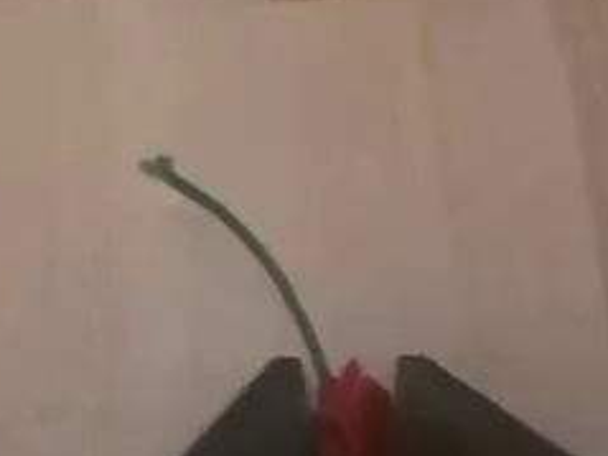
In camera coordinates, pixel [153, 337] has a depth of 11.6cm.
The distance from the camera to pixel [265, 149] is 12.6cm.
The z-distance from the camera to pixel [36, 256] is 12.2cm.
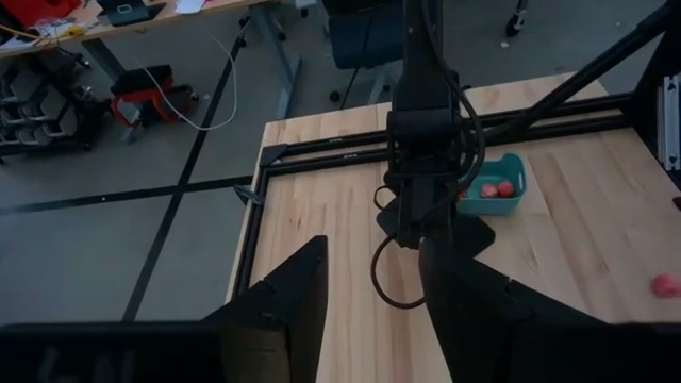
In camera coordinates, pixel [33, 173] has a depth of 264.8cm.
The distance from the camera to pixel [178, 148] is 243.0cm.
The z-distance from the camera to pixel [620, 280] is 49.0cm.
